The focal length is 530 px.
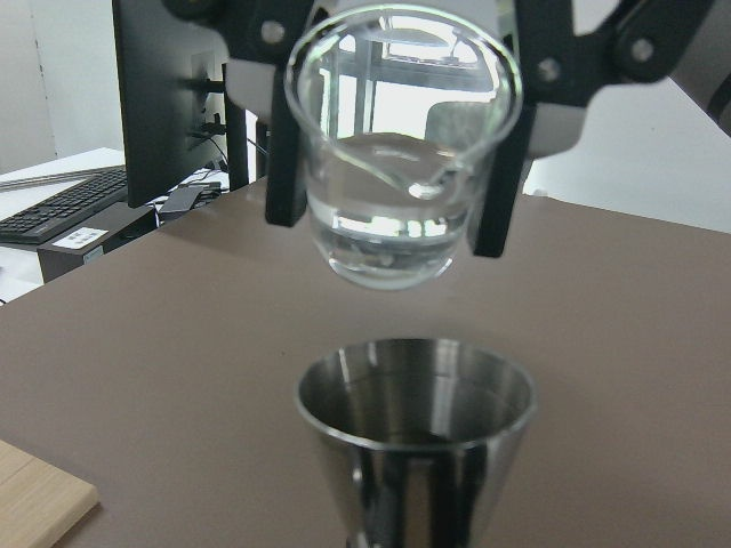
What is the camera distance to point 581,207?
1167 mm

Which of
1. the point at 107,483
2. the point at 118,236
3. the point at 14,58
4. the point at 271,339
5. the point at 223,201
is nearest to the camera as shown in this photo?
the point at 107,483

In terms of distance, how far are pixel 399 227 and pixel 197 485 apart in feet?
1.284

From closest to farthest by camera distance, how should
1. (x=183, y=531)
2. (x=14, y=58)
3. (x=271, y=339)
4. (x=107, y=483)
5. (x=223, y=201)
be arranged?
(x=183, y=531), (x=107, y=483), (x=271, y=339), (x=223, y=201), (x=14, y=58)

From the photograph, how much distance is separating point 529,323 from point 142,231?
73.0 cm

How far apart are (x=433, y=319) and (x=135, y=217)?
63.0 cm

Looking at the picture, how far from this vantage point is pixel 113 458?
0.453m

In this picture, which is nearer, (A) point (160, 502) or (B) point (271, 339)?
(A) point (160, 502)

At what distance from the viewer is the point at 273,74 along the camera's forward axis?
4.85 inches

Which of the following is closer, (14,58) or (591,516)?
(591,516)

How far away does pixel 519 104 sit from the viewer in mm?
116

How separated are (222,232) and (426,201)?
81.2 centimetres

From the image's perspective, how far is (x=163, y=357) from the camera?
580mm

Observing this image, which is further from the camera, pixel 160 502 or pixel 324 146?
pixel 160 502

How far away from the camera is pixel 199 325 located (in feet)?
2.095

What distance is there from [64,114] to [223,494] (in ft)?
7.074

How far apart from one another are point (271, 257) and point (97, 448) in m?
0.408

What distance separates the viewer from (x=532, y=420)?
0.539m

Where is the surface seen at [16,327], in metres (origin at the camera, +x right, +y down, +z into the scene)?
(-0.399, 0.057, 0.605)

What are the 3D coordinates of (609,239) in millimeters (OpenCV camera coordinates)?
(460, -72, 1004)

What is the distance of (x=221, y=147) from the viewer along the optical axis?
3.811 ft

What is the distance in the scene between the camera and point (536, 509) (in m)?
0.442

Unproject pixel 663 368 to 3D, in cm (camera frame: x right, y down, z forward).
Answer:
(35.9, 11.0, 64.2)
